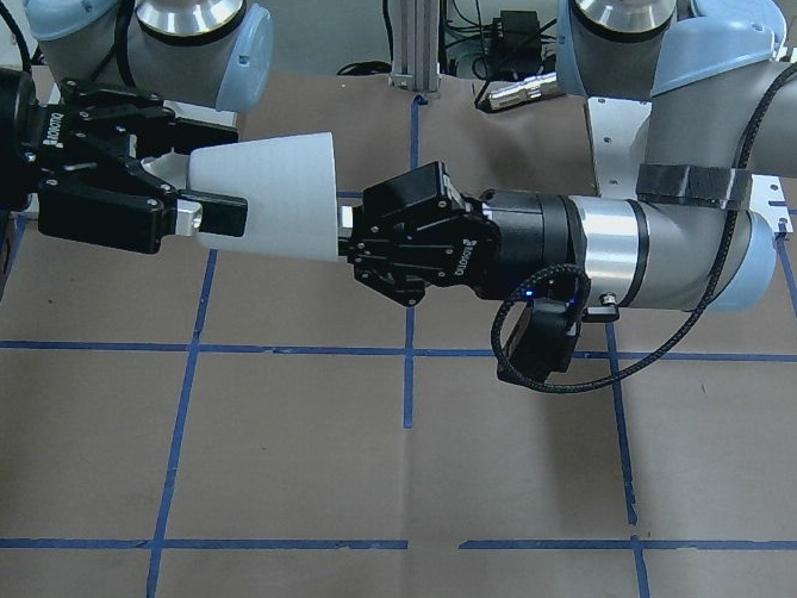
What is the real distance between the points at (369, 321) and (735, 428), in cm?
44.3
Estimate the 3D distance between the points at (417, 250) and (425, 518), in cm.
39.0
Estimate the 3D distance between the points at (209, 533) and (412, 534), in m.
0.21
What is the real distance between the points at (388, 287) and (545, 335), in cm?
13.3
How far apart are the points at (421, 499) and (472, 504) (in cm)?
5.4
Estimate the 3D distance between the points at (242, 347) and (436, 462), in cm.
27.1
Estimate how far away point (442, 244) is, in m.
0.54
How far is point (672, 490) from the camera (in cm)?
90.1
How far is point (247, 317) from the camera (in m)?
0.99
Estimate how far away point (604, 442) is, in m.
0.93
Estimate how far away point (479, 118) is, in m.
1.16
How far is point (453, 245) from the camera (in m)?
0.54
